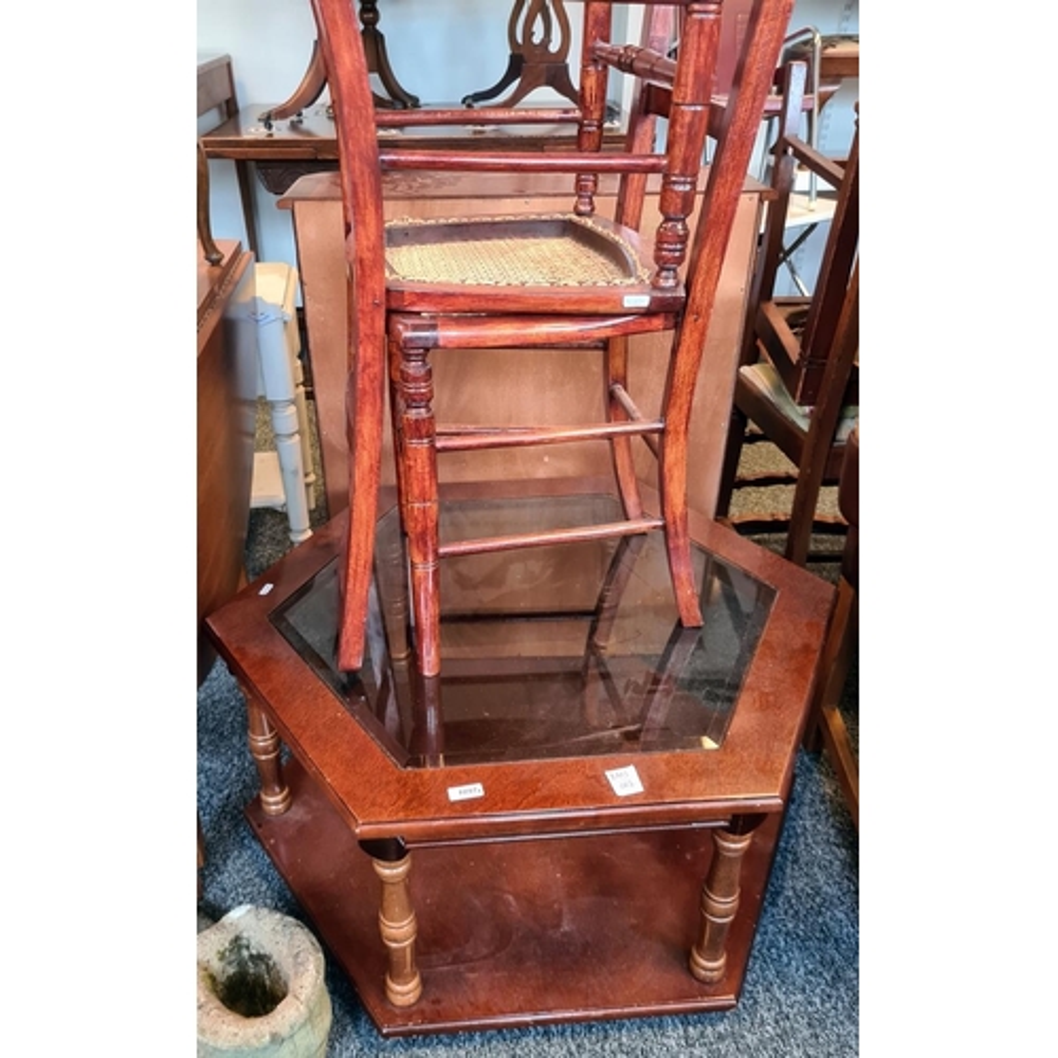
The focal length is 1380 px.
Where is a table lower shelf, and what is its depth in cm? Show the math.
Pixel: (521, 921)
Endpoints: (293, 891), (750, 942)
Apparent size = sqrt((750 - 293)**2 + (942 - 891)**2) = 460 px
Real size ~ 62.0 cm
Distance from the camera = focal length * real size / apparent size = 1380 * 62.0 / 460 = 186.0 cm
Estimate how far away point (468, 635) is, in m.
1.850
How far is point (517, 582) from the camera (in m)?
1.966
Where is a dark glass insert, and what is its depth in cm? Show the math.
Pixel: (540, 644)
Endpoints: (295, 644), (756, 640)
Apparent size = sqrt((756 - 295)**2 + (644 - 640)**2) = 461 px
Real size ~ 60.4 cm
Distance from the camera = focal length * real size / apparent size = 1380 * 60.4 / 461 = 180.8 cm
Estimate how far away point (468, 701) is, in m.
1.731
